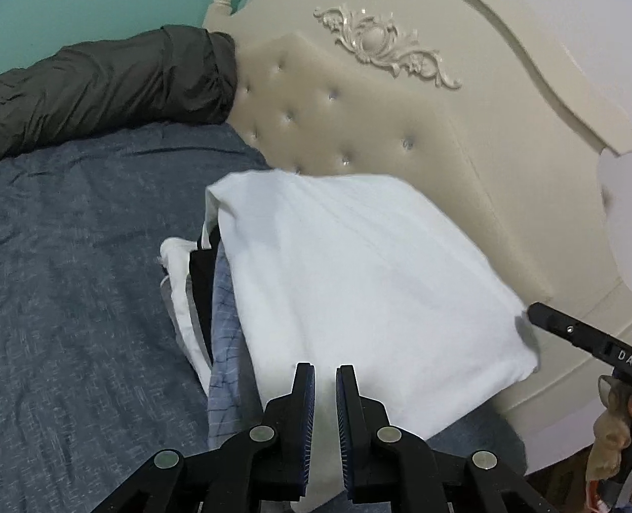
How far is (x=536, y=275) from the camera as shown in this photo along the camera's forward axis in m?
0.400

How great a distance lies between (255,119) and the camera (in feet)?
2.449

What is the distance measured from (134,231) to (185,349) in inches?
10.98

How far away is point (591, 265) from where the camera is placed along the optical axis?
334mm

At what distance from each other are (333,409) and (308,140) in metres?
0.609

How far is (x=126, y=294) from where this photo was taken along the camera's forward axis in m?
0.400

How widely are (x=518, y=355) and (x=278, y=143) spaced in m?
0.664

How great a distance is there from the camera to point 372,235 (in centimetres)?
22.8

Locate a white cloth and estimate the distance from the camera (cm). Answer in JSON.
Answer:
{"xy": [364, 289], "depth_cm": 18.5}

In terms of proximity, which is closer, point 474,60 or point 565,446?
point 474,60

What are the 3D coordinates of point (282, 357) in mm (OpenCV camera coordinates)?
(-16, 47, 142)

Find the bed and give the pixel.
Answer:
(43, 272)

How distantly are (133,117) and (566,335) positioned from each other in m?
0.943

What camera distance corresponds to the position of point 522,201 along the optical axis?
0.399 metres

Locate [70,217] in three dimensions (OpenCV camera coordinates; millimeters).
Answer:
(-458, -87, 449)

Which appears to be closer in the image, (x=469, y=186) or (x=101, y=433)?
(x=101, y=433)

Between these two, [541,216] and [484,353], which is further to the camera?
[541,216]

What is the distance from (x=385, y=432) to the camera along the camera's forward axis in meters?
0.070

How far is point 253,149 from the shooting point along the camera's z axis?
30.38 inches
